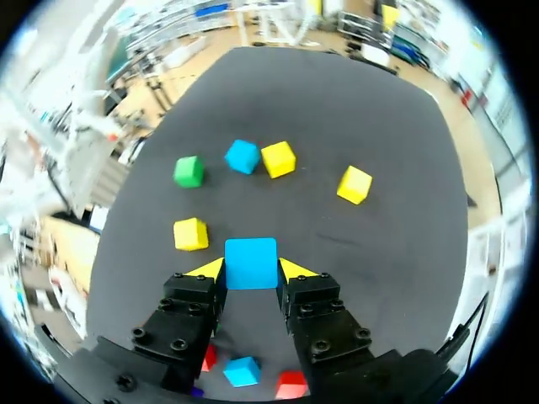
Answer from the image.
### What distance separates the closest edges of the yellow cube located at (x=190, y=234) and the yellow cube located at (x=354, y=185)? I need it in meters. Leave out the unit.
0.168

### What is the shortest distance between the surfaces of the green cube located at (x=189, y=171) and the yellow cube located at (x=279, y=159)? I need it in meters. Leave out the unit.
0.085

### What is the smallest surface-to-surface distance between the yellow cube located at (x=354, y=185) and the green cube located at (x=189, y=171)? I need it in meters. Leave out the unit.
0.180

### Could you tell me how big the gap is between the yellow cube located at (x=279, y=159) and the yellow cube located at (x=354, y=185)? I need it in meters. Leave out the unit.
0.060

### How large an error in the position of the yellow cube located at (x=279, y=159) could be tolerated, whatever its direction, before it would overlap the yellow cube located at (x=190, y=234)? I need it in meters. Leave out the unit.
0.100

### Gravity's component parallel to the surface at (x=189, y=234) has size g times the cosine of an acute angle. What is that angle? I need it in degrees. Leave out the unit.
88

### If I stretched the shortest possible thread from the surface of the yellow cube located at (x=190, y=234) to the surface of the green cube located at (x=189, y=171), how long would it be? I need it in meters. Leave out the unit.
0.055

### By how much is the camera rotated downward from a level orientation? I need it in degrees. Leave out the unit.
70

